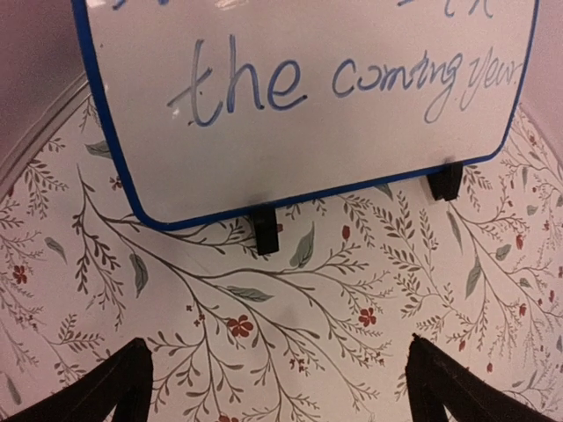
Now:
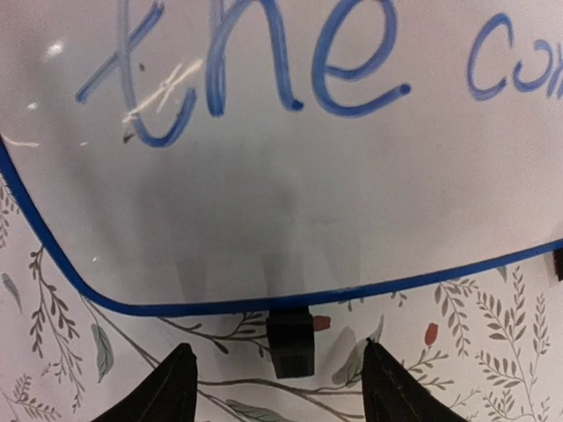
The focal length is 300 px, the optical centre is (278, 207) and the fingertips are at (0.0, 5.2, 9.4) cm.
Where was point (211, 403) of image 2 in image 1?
[218, 291]
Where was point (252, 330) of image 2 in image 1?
[238, 236]
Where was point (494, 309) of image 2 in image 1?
[387, 217]
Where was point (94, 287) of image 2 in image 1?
[150, 215]
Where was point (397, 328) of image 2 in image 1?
[323, 228]
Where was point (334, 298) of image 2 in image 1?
[282, 204]
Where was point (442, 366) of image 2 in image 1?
[357, 253]
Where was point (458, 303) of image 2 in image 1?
[360, 213]
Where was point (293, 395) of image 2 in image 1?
[268, 276]
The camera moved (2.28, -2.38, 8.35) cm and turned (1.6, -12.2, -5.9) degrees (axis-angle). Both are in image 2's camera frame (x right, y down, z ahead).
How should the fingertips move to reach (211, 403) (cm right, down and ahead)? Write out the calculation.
Match in image 1: (218, 291)
Lens distortion: too large to triangulate
Estimated depth ≈ 10.3 cm
Right of the camera ≈ -2.8 cm
Down from the camera ≈ 8.0 cm
From the fingertips = (right, down, depth) − fingertips = (-2.8, 8.0, 10.3) − (0.0, 5.2, 9.4) = (-2.8, 2.8, 0.9) cm
Between the fingers? no
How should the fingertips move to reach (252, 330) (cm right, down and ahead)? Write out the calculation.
Match in image 1: (238, 236)
Lens distortion: small
With the camera's turn undone = (238, 236) rotated by (-1.6, 12.2, 5.9) degrees = (299, 243)
Disparity in y = 243 − 330 = -87 px
Pixels from centre = 243 − 207 = 36 px
Depth = (focal length × move down − pixels from centre × move ahead) / disparity = (300 × (-2.38) − 36 × 8.35) / (-87) = (-714 − 300.6) / (-87) = -1014.6 / (-87) = 11.7 cm
Right of the camera ≈ -1.1 cm
Down from the camera ≈ 5.1 cm
From the fingertips = (right, down, depth) − fingertips = (-1.1, 5.1, 11.7) − (0.0, 5.2, 9.4) = (-1.1, -0.1, 2.3) cm
Between the fingers? no
